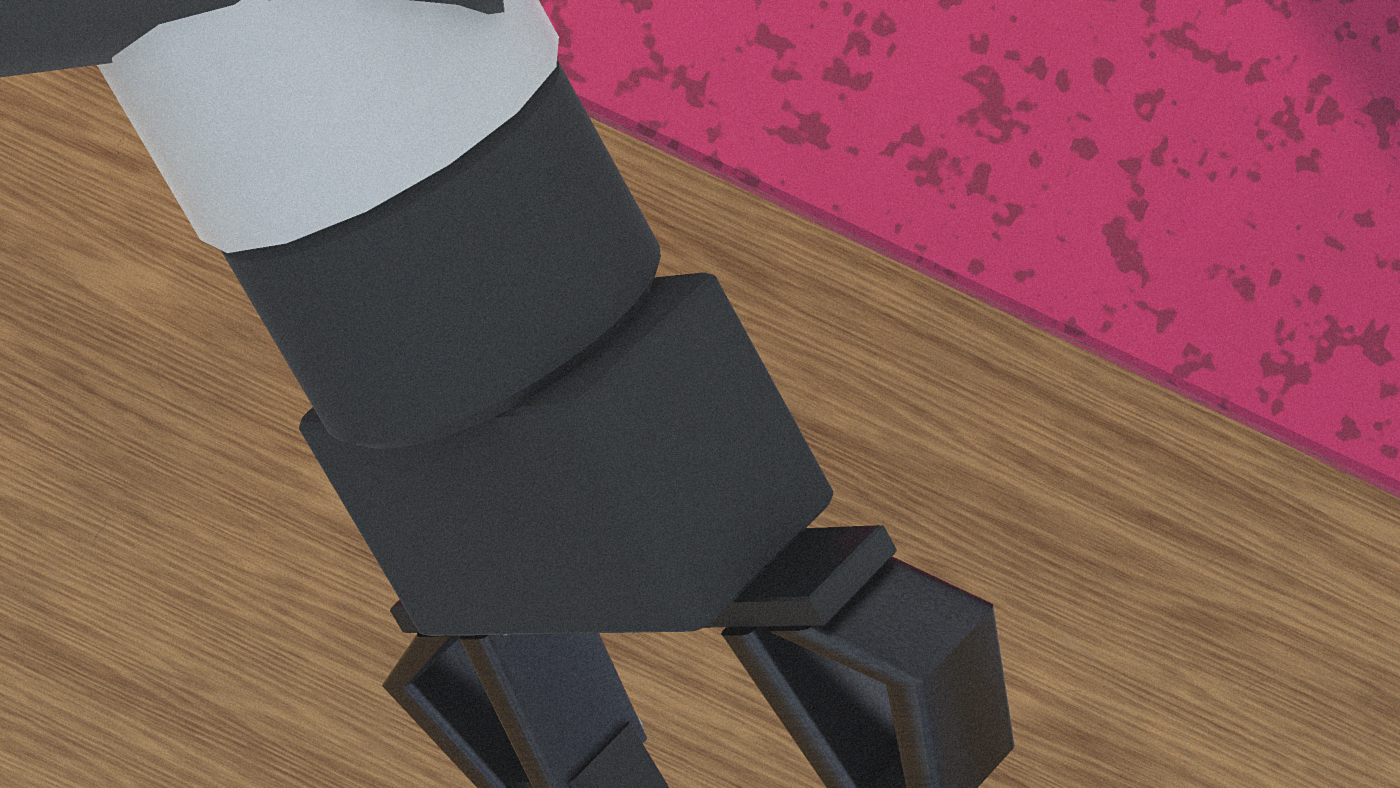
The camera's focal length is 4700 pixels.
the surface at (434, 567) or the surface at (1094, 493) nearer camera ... the surface at (434, 567)
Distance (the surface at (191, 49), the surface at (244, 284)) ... 51mm
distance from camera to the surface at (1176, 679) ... 1956mm
